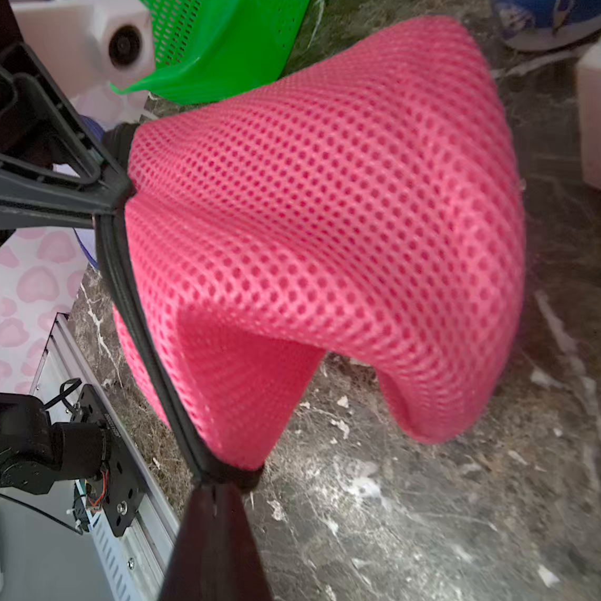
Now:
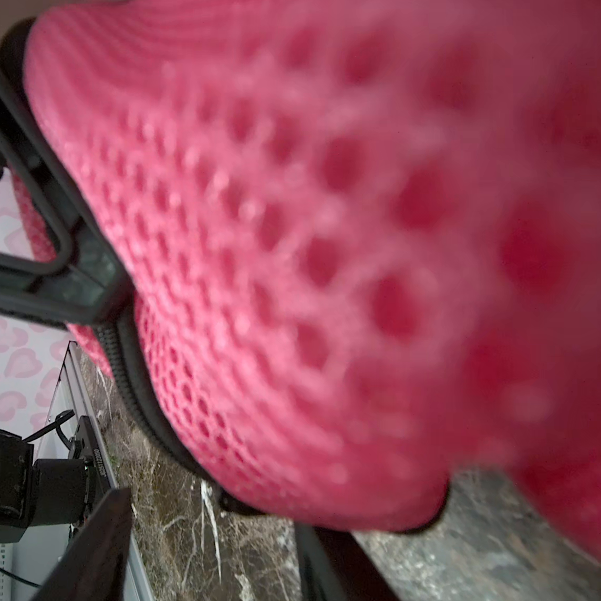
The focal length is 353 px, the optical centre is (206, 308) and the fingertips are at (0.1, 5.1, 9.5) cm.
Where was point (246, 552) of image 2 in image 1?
[277, 484]
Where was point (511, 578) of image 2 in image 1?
[477, 477]
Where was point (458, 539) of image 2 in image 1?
[445, 458]
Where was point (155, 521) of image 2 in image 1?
[182, 468]
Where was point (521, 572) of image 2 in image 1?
[483, 473]
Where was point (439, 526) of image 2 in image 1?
[433, 451]
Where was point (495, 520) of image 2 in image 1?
[469, 445]
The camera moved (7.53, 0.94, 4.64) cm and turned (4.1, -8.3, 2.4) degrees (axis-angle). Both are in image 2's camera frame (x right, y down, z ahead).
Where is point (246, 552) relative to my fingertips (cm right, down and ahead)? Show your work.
Same point in image 1: (277, 484)
Lens distortion: small
With the camera's turn undone = (277, 484) rotated by (-4.1, 8.3, -2.4) degrees = (345, 521)
Parallax in x = 345 - 246 = 99 px
Pixels from centre = 345 - 206 = 139 px
Depth = (focal length * move right - pixels from centre * move ahead) / parallax = (353 * 7.53 - 139 * 4.64) / 99 = (2658.09 - 644.96) / 99 = 2013.13 / 99 = 20.3 cm
Right of the camera: about 2.3 cm
Down from the camera: about 13.1 cm
Offset = (right, down, depth) - fingertips = (2.3, 13.1, 20.3) - (0.1, 5.1, 9.5) = (2.2, 8.0, 10.8) cm
Between the fingers? no
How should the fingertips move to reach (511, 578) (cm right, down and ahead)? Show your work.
Same point in image 1: (477, 477)
Lens distortion: small
With the camera's turn undone = (477, 477) rotated by (-4.1, 8.3, -2.4) degrees = (593, 522)
Parallax in x = 593 - 511 = 82 px
Pixels from centre = 593 - 206 = 387 px
Depth = (focal length * move right - pixels from centre * move ahead) / parallax = (353 * 7.53 - 387 * 4.64) / 82 = (2658.09 - 1795.68) / 82 = 862.41 / 82 = 10.5 cm
Right of the camera: about 9.1 cm
Down from the camera: about 7.5 cm
Offset = (right, down, depth) - fingertips = (9.1, 7.5, 10.5) - (0.1, 5.1, 9.5) = (9.0, 2.4, 1.0) cm
Between the fingers? no
